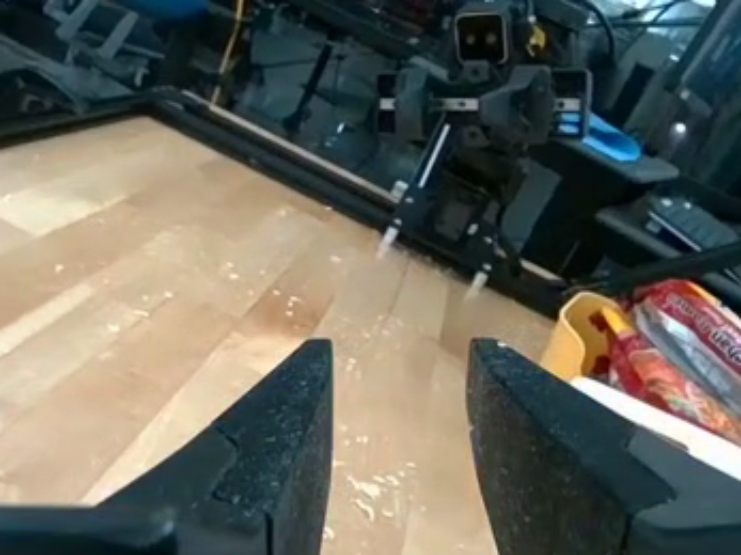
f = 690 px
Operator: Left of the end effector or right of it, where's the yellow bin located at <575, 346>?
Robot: right
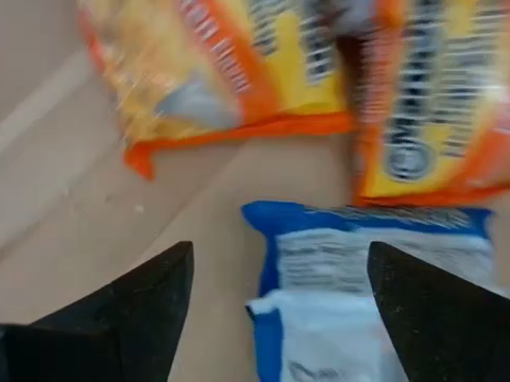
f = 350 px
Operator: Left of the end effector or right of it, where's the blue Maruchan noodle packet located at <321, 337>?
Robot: right
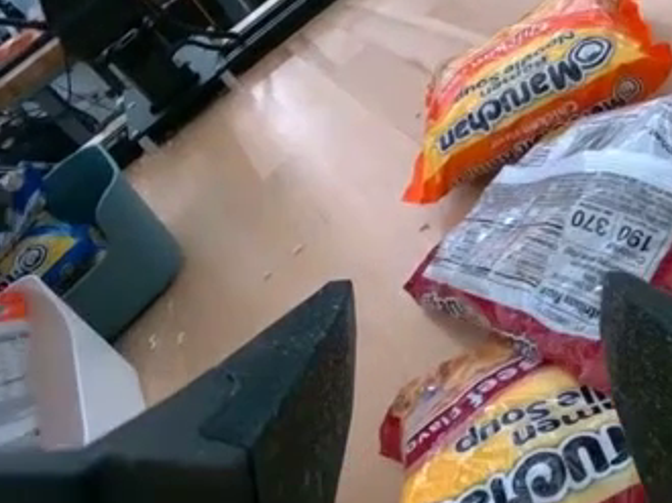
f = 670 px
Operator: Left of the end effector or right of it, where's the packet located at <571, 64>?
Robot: right
